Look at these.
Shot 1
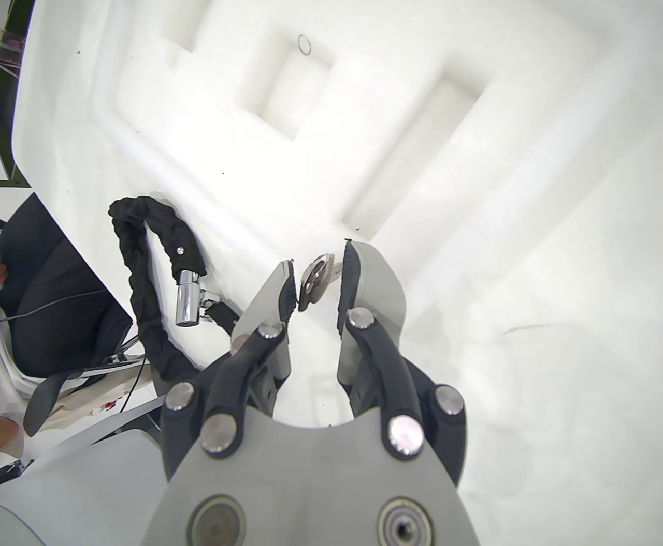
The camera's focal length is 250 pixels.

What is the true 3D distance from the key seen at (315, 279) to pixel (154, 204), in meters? I'd say 0.195 meters.
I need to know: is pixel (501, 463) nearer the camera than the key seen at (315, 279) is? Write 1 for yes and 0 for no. 0
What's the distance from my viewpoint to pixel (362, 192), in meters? About 0.138 meters from the camera.
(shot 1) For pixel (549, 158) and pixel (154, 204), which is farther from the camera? That's pixel (154, 204).
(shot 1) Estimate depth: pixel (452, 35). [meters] About 0.107 meters.
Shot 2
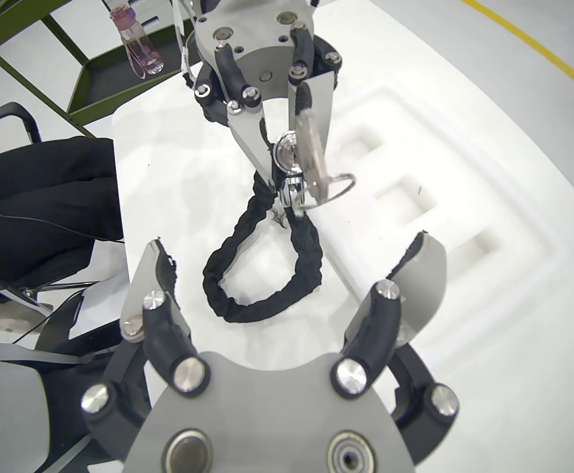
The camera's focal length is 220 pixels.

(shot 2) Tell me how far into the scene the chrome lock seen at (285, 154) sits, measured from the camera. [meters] The depth is 0.098 meters.
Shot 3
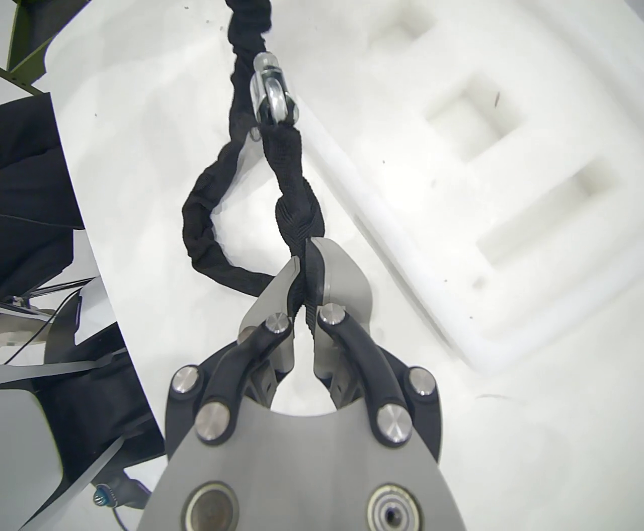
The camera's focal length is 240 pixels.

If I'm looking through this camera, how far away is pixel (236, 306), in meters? Looks like 0.226 meters.
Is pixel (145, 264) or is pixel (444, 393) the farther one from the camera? Looks like pixel (145, 264).
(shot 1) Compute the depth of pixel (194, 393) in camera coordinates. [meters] It's 0.069 meters away.
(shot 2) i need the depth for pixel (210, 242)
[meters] 0.304 meters, roughly.
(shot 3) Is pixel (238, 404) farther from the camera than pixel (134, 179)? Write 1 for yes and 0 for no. 0
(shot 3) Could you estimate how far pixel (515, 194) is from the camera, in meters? I'd estimate 0.154 meters.
